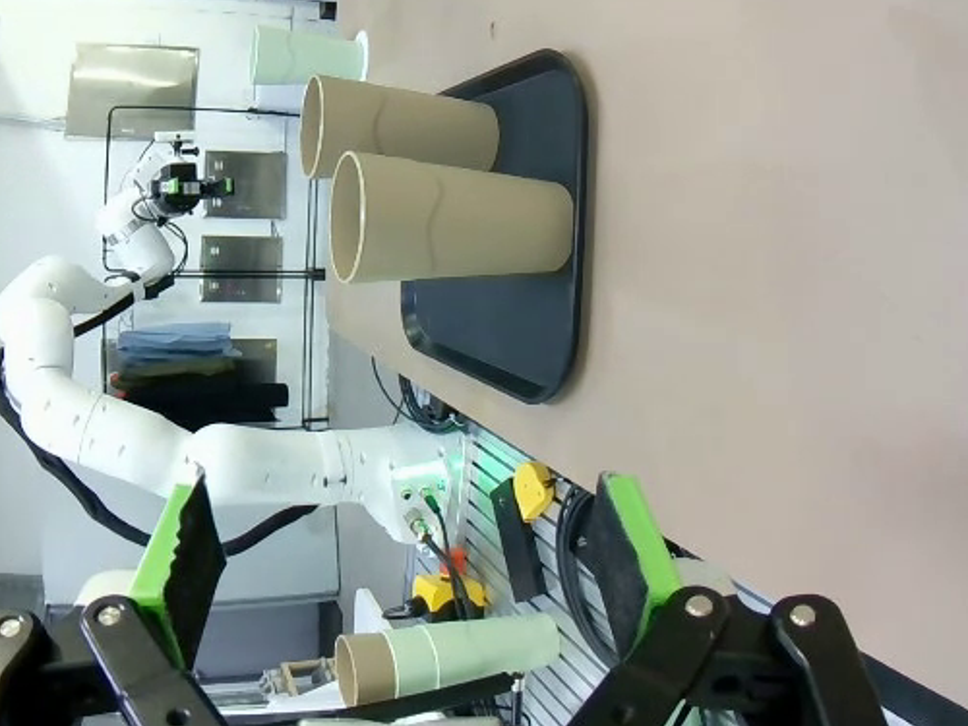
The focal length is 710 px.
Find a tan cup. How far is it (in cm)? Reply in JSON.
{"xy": [349, 115], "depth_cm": 55.3}
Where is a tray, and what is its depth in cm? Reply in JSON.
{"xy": [504, 330], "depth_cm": 57.8}
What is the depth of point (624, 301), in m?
0.428
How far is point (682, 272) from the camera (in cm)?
37.7
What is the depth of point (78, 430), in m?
0.909
